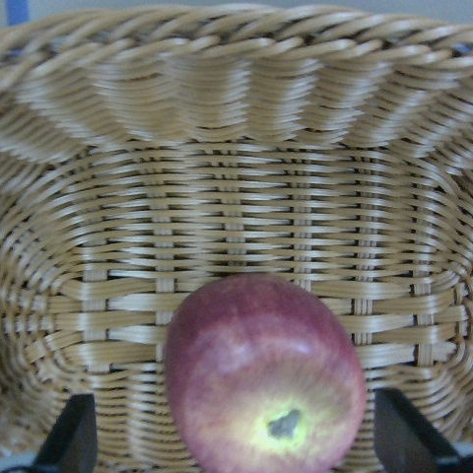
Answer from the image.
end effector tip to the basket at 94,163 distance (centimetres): 12
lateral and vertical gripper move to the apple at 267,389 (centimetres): right 1 and up 1
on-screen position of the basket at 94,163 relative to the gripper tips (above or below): above
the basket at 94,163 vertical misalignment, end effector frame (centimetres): up 9
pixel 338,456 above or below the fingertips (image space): below
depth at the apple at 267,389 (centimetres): 15
